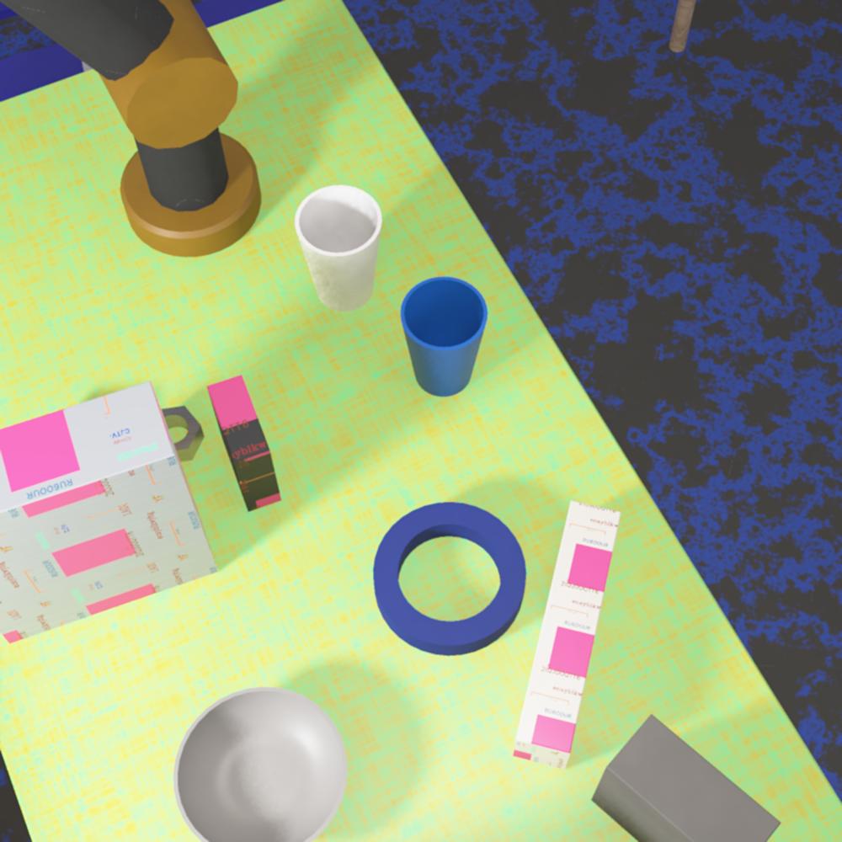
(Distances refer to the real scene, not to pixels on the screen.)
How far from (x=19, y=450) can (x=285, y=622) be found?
25.2cm

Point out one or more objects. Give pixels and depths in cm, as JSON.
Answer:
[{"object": "box", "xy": [567, 636], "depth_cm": 95.8}]

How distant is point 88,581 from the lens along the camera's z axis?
37.95 inches

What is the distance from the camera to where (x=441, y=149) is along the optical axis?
2.323m

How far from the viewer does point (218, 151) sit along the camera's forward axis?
3.657 ft

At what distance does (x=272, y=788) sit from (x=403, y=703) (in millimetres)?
109

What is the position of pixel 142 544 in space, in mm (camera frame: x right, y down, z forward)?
(-192, 85, 945)

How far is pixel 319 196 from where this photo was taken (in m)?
1.081

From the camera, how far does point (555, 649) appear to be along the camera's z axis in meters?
0.954

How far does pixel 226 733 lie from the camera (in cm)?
96.3

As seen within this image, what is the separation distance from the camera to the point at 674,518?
200.2 cm

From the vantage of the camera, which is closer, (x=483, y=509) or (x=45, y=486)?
(x=45, y=486)

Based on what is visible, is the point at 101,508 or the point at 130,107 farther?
the point at 130,107

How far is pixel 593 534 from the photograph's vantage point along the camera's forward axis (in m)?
0.994

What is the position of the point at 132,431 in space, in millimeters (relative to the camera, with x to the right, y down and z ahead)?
(-182, 7, 863)

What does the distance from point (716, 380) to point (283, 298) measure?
112.1 cm

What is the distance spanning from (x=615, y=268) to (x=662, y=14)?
1.836ft
